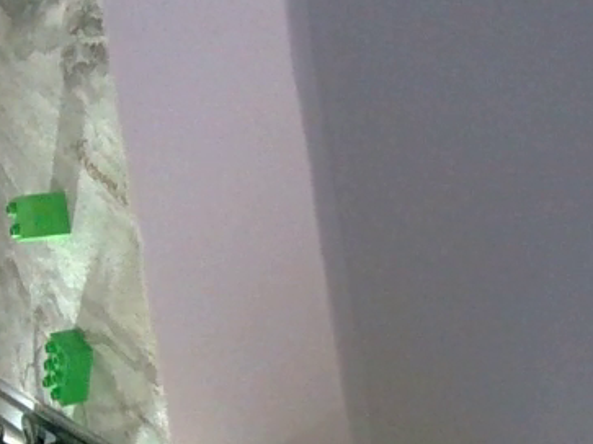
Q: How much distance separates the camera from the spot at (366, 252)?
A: Depth: 8.3 centimeters.
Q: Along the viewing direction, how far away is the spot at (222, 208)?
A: Around 9.2 centimeters.
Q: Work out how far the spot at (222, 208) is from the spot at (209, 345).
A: Best guess: 2.1 centimeters.
